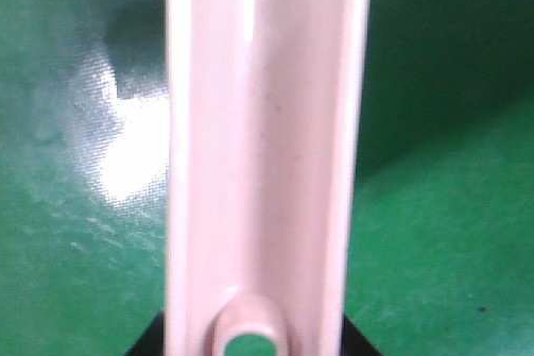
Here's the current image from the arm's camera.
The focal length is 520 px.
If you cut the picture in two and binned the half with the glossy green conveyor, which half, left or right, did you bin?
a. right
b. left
a
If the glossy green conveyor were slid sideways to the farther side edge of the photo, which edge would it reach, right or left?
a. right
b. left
b
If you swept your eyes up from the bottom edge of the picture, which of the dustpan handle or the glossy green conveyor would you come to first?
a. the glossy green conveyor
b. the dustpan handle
a
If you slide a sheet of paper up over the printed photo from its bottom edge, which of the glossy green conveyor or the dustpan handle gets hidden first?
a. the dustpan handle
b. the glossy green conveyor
b
